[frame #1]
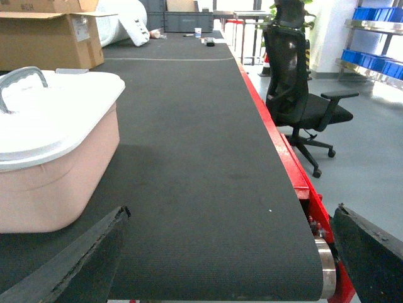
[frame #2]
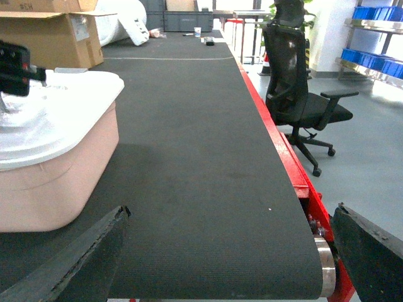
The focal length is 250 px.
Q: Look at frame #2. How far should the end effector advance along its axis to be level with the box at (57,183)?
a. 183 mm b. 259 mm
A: a
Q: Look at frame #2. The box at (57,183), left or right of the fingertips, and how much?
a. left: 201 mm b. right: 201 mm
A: a
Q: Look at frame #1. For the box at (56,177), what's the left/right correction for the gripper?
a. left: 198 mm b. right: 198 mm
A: a
